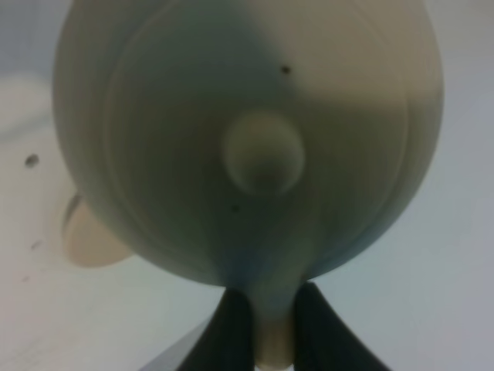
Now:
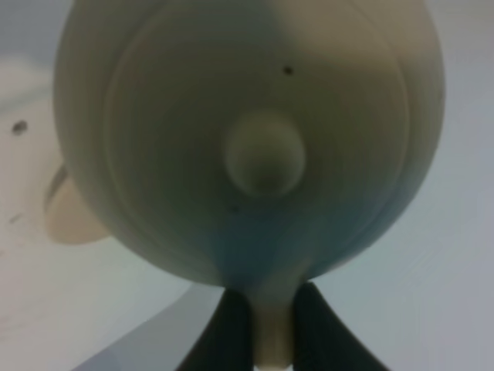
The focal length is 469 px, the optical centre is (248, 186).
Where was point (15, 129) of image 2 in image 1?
[28, 162]
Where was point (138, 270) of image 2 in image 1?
[160, 292]
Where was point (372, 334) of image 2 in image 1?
[398, 344]
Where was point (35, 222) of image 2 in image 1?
[54, 247]
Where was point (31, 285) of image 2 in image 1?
[57, 309]
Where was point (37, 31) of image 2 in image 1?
[39, 74]
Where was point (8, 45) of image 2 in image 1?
[15, 88]
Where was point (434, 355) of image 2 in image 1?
[461, 361]
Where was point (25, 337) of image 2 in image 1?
[56, 361]
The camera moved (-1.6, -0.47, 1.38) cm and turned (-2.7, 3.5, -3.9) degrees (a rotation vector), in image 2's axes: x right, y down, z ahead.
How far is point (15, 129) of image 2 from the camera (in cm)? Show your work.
Same point in image 1: (28, 162)
Lens distortion: small
With the camera's turn undone = (28, 162) rotated by (2.7, -3.5, 3.9) degrees = (-6, 122)
Shift in x = -6 - 15 = -21 px
Pixels from centre = -6 - 248 = -254 px
Depth = (focal length · move right - pixels from centre · move ahead) / shift = (469 · (-1.6) - (-254) · 1.38) / (-21) = (-750.4 - (-350.52)) / (-21) = -399.88 / (-21) = 19.0 cm
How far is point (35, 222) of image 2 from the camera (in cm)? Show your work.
Same point in image 1: (54, 247)
Lens distortion: small
With the camera's turn undone = (54, 247) rotated by (2.7, -3.5, 3.9) degrees = (17, 211)
Shift in x = 17 - 35 = -18 px
Pixels from centre = 17 - 248 = -231 px
Depth = (focal length · move right - pixels from centre · move ahead) / shift = (469 · (-1.6) - (-231) · 1.38) / (-18) = (-750.4 - (-318.78)) / (-18) = -431.62 / (-18) = 24.0 cm
